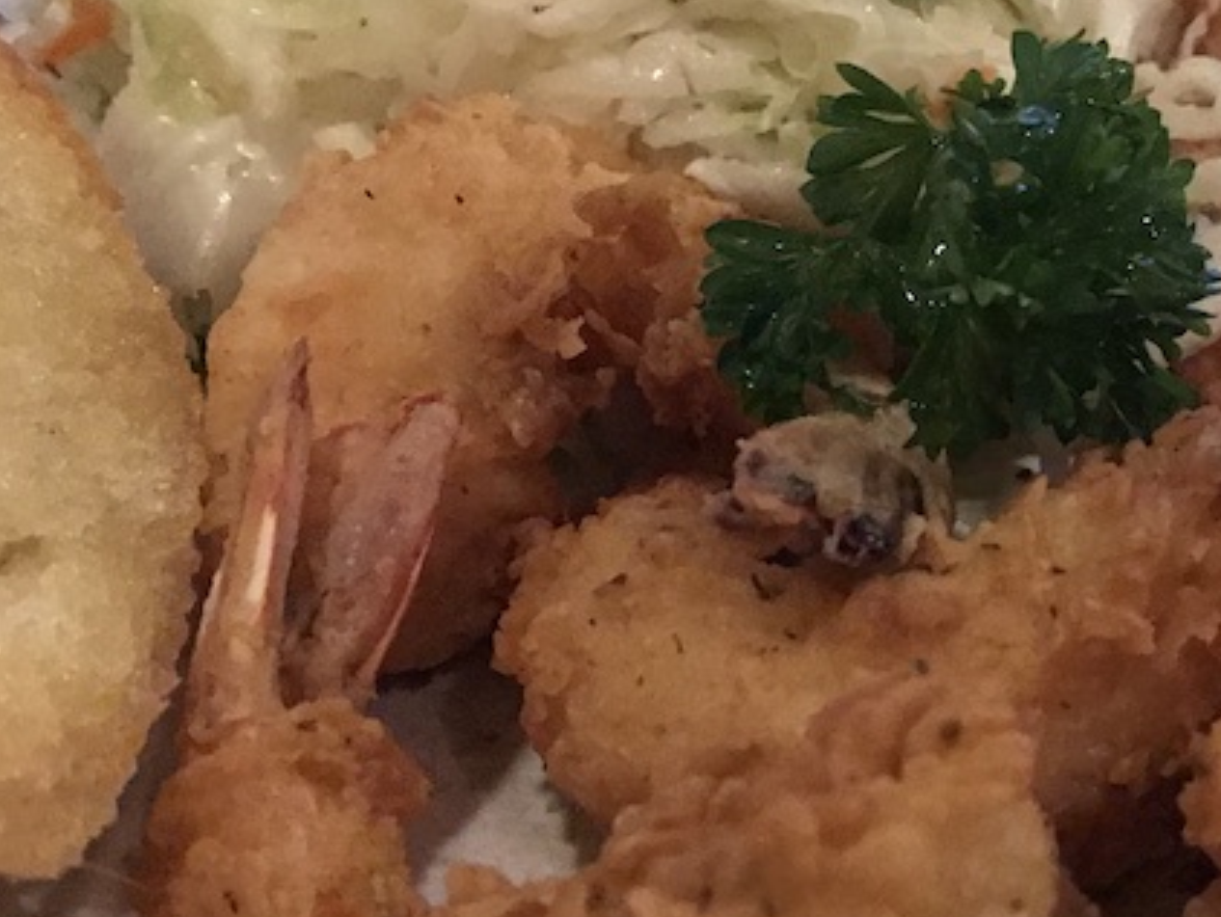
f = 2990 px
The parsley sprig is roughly forty-two millimetres across.
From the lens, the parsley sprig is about two hundred fifty-four millimetres away.
